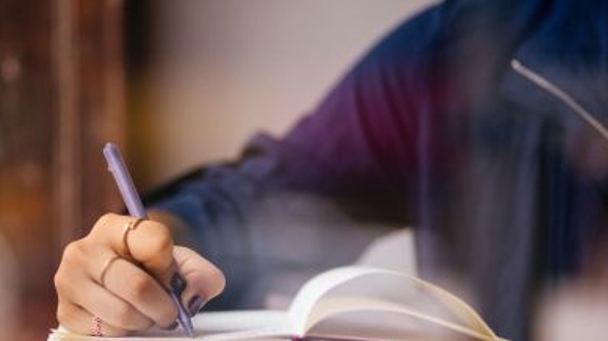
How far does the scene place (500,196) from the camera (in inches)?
56.4

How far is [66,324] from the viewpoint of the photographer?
76 cm

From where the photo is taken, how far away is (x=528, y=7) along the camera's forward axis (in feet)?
4.73

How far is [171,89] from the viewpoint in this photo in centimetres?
143

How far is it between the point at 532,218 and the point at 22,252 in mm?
742

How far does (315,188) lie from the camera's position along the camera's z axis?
145 cm

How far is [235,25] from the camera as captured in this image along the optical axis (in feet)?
4.69

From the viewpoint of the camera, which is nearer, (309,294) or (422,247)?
(309,294)

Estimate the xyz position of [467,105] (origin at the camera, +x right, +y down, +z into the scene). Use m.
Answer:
(0.24, -0.10, 1.46)

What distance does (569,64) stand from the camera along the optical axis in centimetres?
139

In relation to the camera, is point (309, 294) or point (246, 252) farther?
point (246, 252)

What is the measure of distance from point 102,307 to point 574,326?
909 mm

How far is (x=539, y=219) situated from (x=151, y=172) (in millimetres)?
571

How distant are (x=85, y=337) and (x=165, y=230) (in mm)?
98

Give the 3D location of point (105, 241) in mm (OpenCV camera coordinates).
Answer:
(-152, 55, 730)

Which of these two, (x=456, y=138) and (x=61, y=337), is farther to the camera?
(x=456, y=138)

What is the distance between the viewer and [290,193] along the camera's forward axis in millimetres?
1441

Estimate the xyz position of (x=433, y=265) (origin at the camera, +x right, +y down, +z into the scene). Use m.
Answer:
(0.19, 0.14, 1.47)

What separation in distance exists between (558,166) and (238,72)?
482mm

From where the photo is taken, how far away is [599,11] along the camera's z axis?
4.62ft

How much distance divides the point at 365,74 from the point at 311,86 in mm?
85
